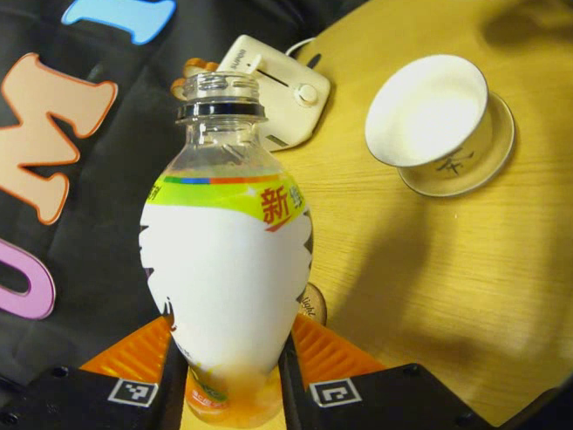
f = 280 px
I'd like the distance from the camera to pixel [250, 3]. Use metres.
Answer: 0.579 m
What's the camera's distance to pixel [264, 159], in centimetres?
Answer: 9.2 cm
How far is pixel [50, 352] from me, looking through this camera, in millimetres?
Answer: 468 mm
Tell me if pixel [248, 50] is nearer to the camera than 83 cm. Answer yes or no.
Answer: Yes
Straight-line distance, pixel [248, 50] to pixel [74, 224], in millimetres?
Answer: 561 mm
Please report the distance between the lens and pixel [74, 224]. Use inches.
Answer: 20.1 in
